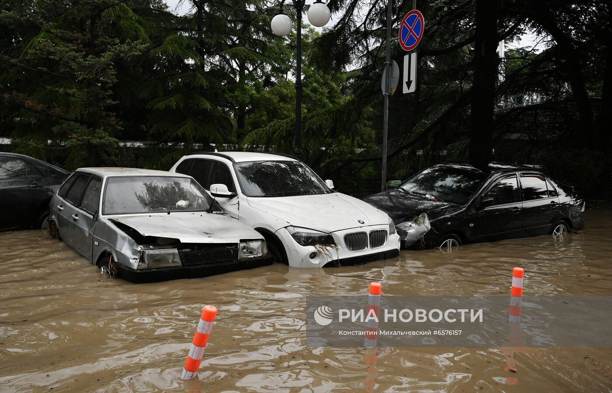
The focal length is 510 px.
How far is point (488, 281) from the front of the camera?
650cm

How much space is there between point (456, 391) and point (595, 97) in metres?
17.4

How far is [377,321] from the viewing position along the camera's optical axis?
4.11m

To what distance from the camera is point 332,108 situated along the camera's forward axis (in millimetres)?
14633

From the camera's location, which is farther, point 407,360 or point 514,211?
point 514,211

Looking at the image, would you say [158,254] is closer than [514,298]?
No

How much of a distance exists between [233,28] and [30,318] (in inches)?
696

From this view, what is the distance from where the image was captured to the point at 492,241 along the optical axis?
29.3ft

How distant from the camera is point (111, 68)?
15.0 meters

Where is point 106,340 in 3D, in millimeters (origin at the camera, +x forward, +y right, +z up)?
(4363, -1701, -1222)

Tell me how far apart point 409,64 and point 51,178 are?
7056mm

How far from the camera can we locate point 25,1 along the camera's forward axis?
63.7 ft

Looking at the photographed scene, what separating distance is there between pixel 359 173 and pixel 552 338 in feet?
37.9

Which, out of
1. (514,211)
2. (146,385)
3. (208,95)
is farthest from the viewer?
(208,95)

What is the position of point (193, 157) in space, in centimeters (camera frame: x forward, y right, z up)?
(915, -201, 70)

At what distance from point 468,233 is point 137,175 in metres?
5.31

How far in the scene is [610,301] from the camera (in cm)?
573

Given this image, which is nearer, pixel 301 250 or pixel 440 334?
pixel 440 334

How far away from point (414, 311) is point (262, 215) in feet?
8.97

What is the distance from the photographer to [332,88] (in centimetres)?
2112

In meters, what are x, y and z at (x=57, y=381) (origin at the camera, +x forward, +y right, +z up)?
(3.56, -1.72, -1.29)

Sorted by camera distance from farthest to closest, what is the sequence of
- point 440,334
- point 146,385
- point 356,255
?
1. point 356,255
2. point 440,334
3. point 146,385

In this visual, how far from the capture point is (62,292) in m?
5.68
